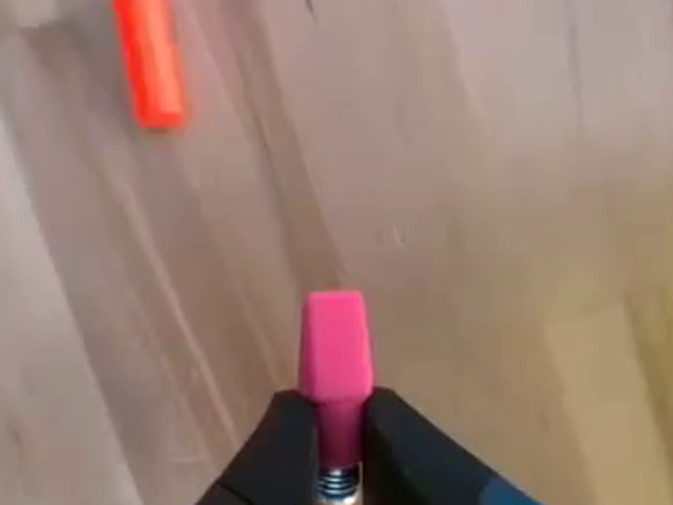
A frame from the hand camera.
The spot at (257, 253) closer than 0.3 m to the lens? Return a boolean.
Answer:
True
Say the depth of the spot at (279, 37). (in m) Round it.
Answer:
0.14
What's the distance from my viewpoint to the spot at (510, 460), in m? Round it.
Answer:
0.14
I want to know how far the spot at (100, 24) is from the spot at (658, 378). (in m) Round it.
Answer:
0.13
